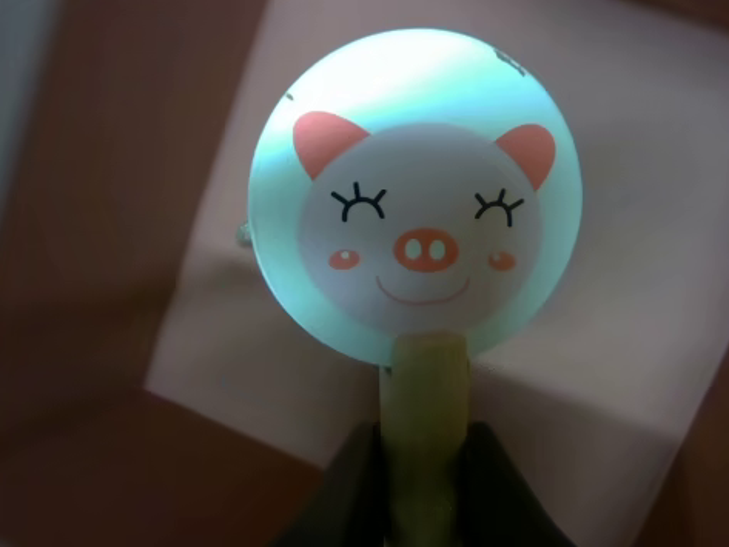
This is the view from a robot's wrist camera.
[INFO] the pig-face rattle seen at (419, 228) - width: 1.5 in.
